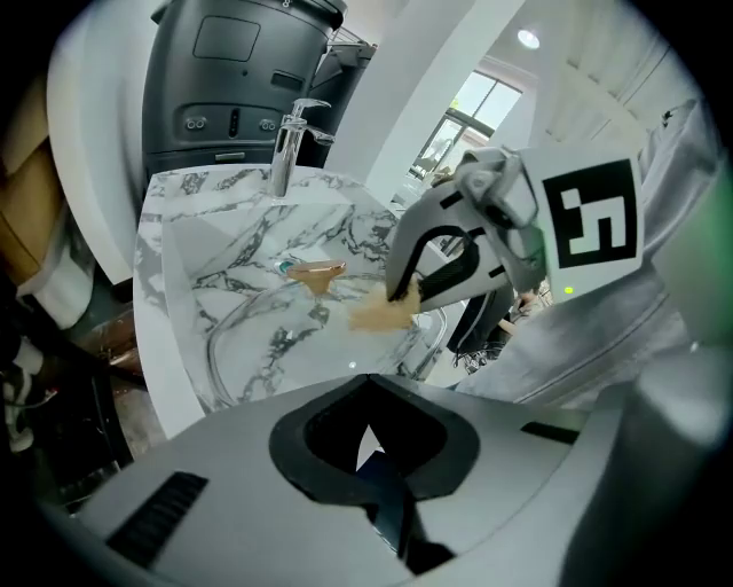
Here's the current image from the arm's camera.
Input: Compute the depth of the faucet @ (286, 145) in camera coordinates. In cm, please. Digits only.
Output: 22.6
Input: Which one is more in the foreground, the spot at pixel (284, 195) or the spot at pixel (286, 141)?
Output: spot at pixel (286, 141)
Input: Of the two, the spot at pixel (276, 234) and the spot at pixel (427, 219), which is closest to the camera?
Output: spot at pixel (427, 219)
Input: How far from the camera would you say the spot at pixel (517, 224) is? In cm, please. Digits only.
Output: 7.2
Input: Could you tell me how far apart the spot at pixel (517, 224) and the faucet @ (286, 145) really are? In cm, please. Digits only.
Output: 33.8
Input: Work out how far the spot at pixel (344, 328) is from the camera's viewpoint. In cm, please. Digits only.
Output: 33.3
Input: Taking 60 cm as the threshold, is the spot at pixel (337, 302) beyond it from the camera?
Output: No
Input: Measure how far the spot at pixel (427, 219) and the spot at pixel (344, 328) are from each other. In cm, please. Digits only.
Output: 26.6
